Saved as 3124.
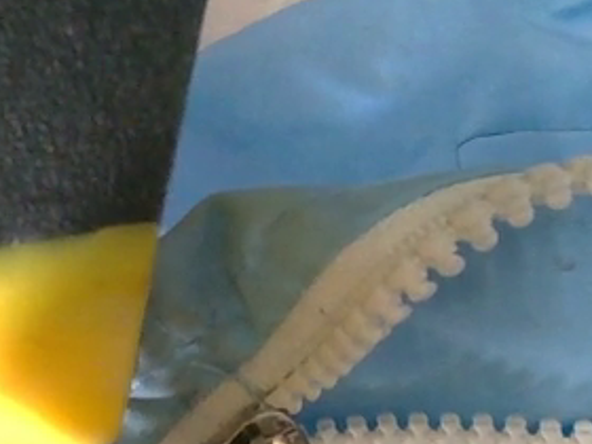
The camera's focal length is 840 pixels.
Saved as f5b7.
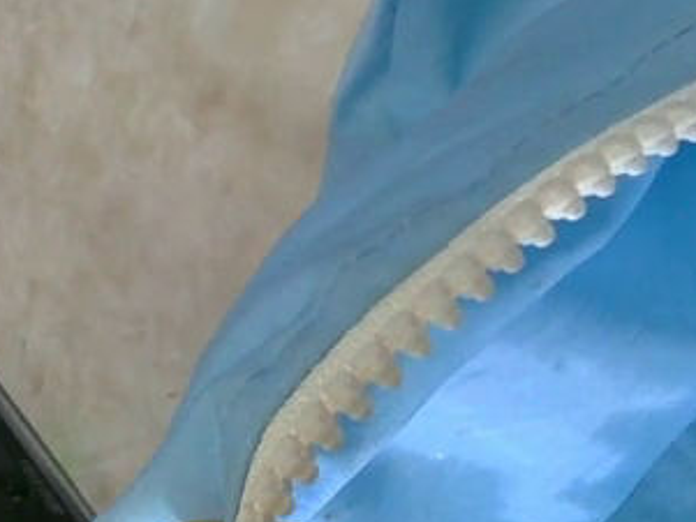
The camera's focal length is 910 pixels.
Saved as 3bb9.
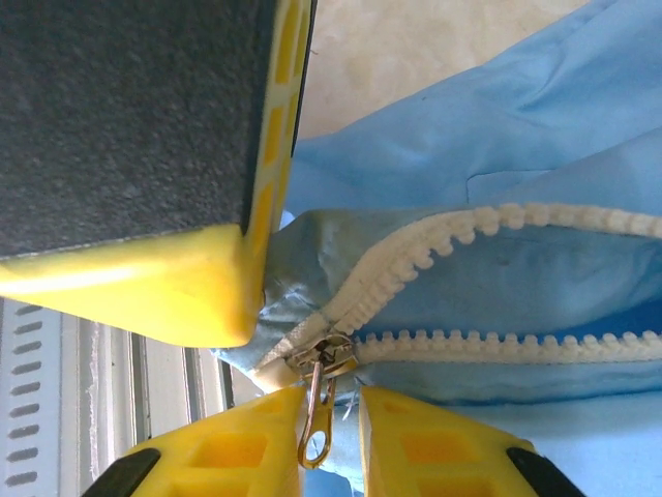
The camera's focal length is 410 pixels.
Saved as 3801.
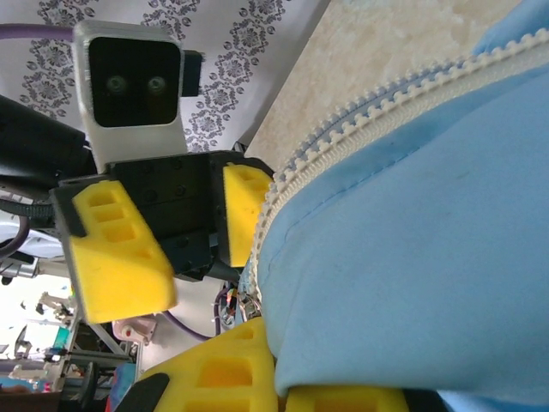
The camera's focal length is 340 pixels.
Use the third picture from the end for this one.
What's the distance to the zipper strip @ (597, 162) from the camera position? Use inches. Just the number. 3.1
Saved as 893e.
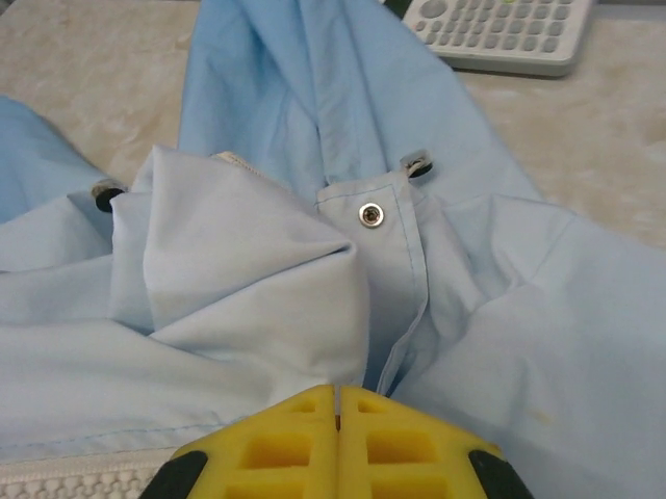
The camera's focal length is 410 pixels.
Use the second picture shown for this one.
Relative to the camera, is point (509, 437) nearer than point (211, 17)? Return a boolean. True
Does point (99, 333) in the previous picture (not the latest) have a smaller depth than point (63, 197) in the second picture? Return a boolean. False
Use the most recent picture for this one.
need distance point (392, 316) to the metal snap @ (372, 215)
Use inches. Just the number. 2.0
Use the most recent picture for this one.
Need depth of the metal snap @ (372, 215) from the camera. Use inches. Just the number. 8.0
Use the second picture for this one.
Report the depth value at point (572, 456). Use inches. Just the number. 8.3
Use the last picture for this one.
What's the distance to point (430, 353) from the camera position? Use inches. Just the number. 7.3
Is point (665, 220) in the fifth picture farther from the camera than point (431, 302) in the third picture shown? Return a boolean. True
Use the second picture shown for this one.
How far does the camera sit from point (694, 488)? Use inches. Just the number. 8.9
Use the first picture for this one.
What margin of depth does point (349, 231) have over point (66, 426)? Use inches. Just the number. 1.4
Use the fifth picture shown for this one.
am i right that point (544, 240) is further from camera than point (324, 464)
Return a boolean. True
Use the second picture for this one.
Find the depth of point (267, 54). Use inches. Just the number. 13.3
